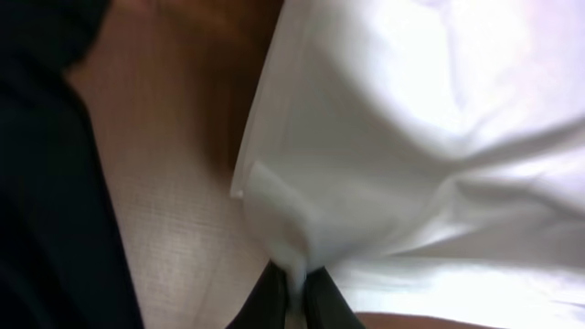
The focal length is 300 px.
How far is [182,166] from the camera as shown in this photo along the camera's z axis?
17.8 centimetres

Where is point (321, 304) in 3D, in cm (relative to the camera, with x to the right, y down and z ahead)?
(0.6, 2.9, 6.2)

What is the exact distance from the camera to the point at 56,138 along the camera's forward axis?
0.156 metres

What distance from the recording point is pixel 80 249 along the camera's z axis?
16.4 centimetres

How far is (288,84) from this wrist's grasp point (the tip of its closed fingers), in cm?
10.9

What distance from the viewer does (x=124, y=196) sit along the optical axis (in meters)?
0.173

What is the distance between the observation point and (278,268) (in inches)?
3.20

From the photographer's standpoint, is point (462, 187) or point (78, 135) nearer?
point (78, 135)

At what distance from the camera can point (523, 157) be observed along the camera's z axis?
0.185m

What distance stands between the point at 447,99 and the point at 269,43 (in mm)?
117

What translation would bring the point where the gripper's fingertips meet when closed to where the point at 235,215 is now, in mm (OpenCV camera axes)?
(-37, -2, 93)

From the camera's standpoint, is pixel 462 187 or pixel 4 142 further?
pixel 462 187

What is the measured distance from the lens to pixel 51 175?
15.7 cm

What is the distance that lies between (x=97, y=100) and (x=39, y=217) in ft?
0.226

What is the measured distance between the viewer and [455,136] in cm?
18.4

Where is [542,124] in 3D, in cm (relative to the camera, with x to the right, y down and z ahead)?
(15.9, -2.6, 18.8)

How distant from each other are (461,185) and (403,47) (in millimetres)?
92

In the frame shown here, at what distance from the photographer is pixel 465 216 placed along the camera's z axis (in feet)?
0.586

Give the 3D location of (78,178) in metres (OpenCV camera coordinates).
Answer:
(-0.119, 0.008, 0.162)

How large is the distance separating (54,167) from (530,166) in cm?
27.8

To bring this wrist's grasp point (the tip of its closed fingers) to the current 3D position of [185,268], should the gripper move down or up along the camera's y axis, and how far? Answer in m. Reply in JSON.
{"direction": "down", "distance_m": 0.031}

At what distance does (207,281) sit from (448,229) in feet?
0.501

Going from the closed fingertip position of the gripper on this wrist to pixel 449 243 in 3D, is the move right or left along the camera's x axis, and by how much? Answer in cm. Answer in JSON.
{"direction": "right", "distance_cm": 9.4}

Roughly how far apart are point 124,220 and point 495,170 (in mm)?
227
